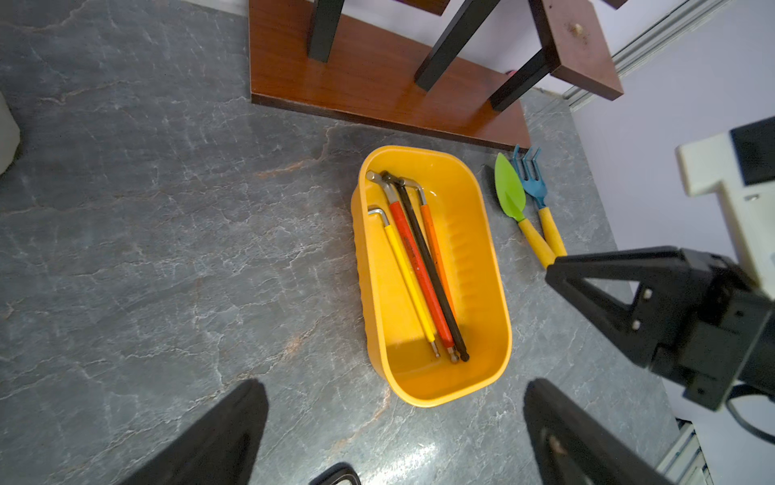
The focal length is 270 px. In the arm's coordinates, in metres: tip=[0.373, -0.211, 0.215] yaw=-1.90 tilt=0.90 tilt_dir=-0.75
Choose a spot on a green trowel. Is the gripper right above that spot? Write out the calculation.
Green trowel: at (509, 189)
Spot straight below the gripper: (296, 359)
Offset right in the picture ≈ 0.316 m
Offset up in the picture ≈ 0.237 m
Picture right, in the arm's axes = (cos(yaw), sin(yaw)) = (cos(-1.90), sin(-1.90)) = (-0.323, -0.946)
Picture up, in the arm's axes = (-sin(yaw), cos(yaw)) = (0.946, -0.323)
Move = offset right × picture right + offset up × picture up = 0.316 × (-0.323, -0.946) + 0.237 × (0.946, -0.323) = (0.122, -0.375) m
New position = tip + move = (0.373, -0.211) + (0.122, -0.375) = (0.495, -0.586) m
Length of the move = √(0.122² + (-0.375)²) = 0.394 m
Lined up (within 0.02 m)? 0.394 ≥ 0.02, so no
